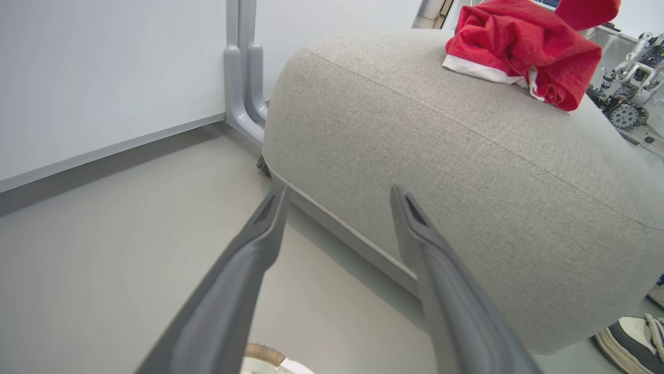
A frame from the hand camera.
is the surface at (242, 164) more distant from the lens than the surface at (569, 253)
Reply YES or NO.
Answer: YES
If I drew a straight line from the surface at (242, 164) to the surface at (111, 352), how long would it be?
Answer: Best guess: 16.4 inches.
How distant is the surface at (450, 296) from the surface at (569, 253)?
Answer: ~11.3 inches
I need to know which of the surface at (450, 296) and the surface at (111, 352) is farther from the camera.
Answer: The farther one is the surface at (111, 352).
